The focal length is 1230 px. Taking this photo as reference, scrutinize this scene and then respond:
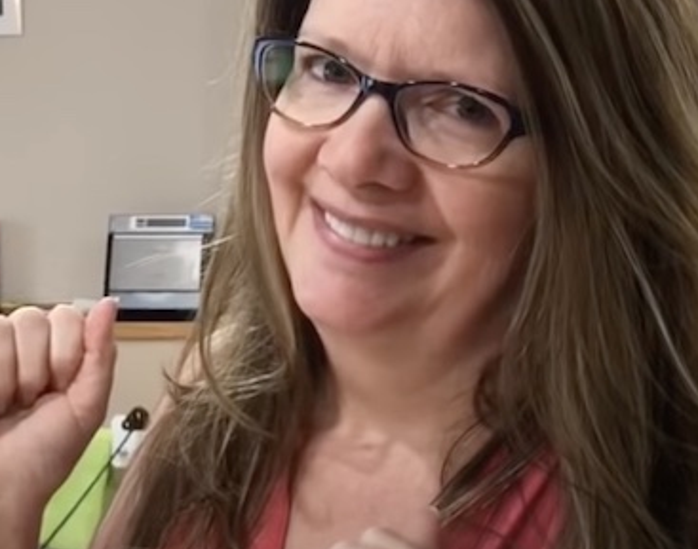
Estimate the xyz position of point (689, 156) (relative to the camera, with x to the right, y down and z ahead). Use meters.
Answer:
(0.12, -0.04, 0.44)

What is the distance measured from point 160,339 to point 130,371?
21 cm

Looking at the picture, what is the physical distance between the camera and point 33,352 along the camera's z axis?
465 mm

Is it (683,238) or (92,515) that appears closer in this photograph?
(683,238)

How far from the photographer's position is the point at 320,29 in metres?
0.42

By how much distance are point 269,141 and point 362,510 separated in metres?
0.14

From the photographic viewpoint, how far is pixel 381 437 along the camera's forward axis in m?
0.48

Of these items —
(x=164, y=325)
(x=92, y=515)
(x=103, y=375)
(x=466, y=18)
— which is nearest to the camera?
(x=466, y=18)

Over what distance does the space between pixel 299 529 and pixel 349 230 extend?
13cm

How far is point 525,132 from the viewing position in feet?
1.36

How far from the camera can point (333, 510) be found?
0.48 m

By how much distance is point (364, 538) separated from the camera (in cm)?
41

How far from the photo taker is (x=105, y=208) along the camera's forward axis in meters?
1.76

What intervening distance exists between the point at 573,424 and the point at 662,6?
153mm

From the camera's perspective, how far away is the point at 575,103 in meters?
0.41

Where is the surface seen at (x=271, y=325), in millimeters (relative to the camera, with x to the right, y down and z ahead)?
(-33, 22, 522)

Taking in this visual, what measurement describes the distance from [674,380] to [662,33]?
0.42 ft

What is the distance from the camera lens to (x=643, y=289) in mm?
448

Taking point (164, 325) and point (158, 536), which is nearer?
point (158, 536)

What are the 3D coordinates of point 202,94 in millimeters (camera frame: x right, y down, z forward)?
(-210, -259, 1751)

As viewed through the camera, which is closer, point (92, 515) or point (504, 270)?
point (504, 270)

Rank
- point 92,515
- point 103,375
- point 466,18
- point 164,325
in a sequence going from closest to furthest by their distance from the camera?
point 466,18 < point 103,375 < point 92,515 < point 164,325

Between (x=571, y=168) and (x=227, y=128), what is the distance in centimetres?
22
